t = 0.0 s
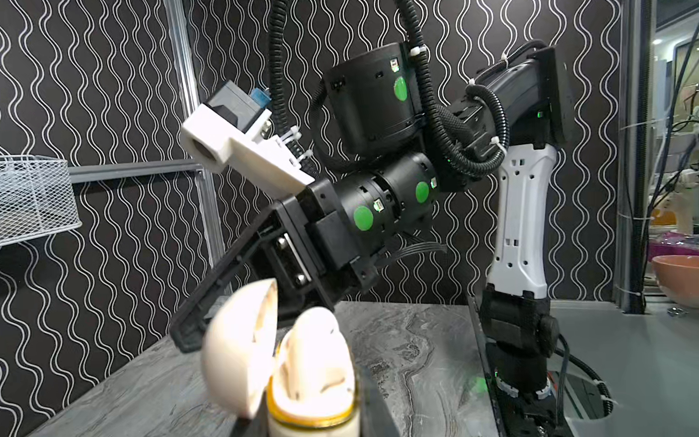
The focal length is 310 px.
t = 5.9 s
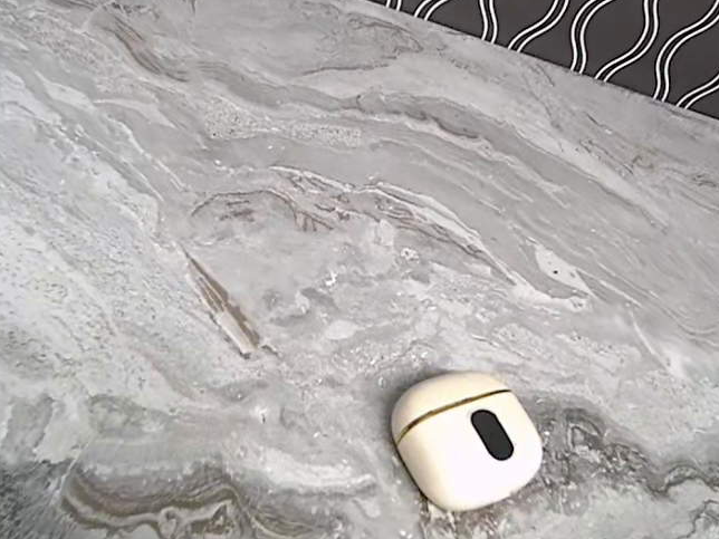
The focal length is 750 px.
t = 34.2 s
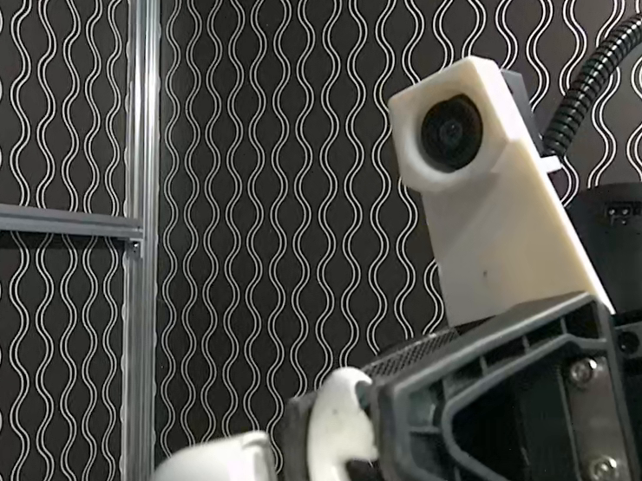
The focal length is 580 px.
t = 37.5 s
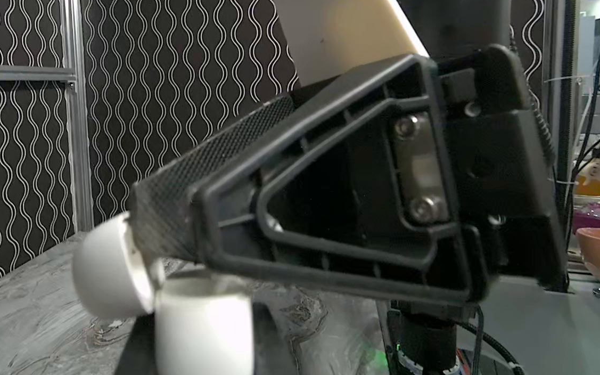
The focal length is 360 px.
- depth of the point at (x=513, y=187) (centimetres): 11.7
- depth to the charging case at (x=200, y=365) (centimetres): 6.6
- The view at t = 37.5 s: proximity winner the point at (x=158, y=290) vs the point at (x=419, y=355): point at (x=158, y=290)
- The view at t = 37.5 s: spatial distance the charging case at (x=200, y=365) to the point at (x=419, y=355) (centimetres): 49.9
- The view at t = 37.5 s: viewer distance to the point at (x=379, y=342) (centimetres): 59.4
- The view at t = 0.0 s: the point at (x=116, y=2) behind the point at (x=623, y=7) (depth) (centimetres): 9.4
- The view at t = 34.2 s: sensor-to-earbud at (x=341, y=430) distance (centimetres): 9.4
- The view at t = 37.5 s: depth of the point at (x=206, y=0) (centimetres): 74.2
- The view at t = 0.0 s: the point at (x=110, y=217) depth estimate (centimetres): 65.0
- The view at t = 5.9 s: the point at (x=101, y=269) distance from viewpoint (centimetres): 27.9
